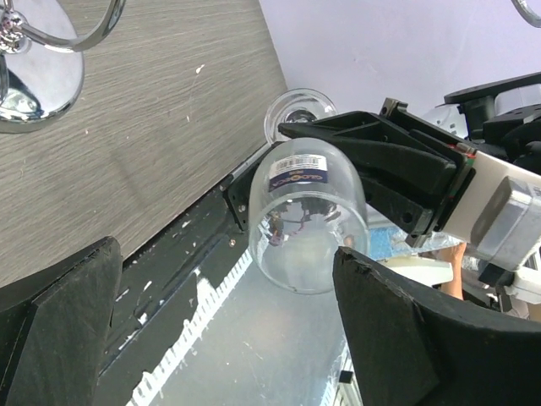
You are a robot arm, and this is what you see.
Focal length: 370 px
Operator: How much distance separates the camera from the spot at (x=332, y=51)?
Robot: 0.746 metres
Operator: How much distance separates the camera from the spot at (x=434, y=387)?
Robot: 0.077 metres
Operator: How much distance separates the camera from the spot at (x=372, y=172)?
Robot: 0.273 metres
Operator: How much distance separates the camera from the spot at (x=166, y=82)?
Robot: 0.450 metres
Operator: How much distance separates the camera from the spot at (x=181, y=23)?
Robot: 0.493 metres
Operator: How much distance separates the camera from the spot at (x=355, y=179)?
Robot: 0.181 metres
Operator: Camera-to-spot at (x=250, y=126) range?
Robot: 0.618 metres
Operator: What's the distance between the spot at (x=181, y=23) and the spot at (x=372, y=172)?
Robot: 0.371 metres
